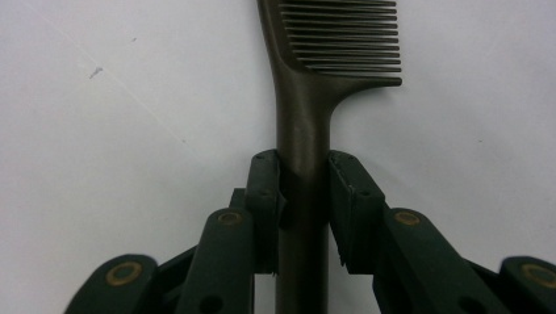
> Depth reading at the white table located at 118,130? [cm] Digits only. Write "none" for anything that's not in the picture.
11.2
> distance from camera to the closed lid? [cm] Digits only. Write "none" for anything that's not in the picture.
none
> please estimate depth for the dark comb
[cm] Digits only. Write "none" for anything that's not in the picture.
8.4
